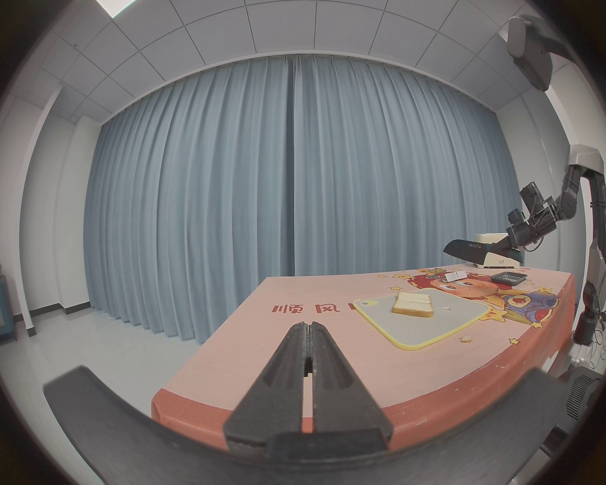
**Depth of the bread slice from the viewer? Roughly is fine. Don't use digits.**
two hundred eighty-six millimetres

